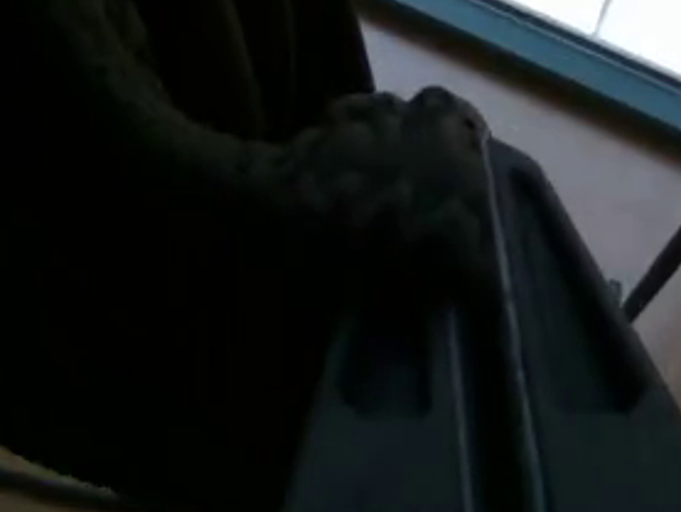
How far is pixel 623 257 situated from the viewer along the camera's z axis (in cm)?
126.2

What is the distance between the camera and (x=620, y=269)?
1.260m

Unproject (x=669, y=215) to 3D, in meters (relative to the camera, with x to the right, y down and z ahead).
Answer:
(0.557, -0.069, 1.295)

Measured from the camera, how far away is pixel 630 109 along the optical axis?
1.374 metres

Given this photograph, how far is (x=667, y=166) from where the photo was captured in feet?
4.380

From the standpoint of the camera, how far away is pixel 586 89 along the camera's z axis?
1395mm

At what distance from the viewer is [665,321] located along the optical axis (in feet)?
4.133

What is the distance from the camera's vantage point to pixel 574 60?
1.424 m

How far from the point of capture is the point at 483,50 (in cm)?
144.0

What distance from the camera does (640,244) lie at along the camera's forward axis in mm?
1270
